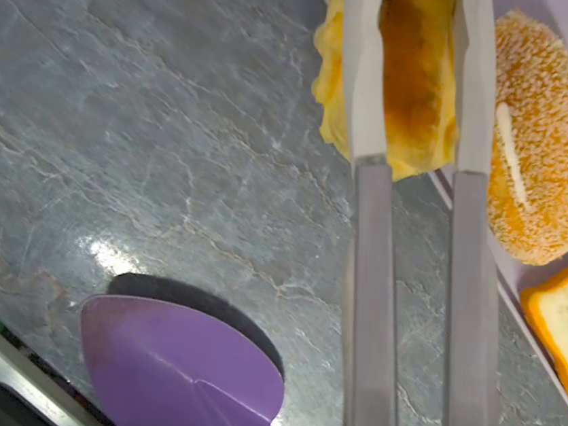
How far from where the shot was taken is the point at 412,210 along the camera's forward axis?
23.5 centimetres

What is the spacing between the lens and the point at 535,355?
0.24 meters

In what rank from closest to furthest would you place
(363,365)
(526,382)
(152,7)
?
(363,365), (152,7), (526,382)

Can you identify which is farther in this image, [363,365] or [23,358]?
[23,358]

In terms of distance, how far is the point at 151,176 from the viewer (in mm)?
232

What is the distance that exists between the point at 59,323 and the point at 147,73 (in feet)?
0.37

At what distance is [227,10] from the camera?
0.23 meters

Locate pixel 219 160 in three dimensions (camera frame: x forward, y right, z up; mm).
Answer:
(232, -27, 22)

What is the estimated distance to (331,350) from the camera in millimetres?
242

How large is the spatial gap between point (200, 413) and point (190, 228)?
0.09m

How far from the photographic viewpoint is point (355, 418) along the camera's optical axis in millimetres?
70

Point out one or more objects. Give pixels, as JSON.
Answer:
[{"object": "yellow loaf", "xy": [416, 75]}]

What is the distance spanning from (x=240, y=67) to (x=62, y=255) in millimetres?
110

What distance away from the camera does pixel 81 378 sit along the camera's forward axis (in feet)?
0.80

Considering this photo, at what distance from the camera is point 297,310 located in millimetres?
240

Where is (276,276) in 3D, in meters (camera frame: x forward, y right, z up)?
(0.238, -0.002, -0.030)

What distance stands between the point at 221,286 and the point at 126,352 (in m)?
0.05
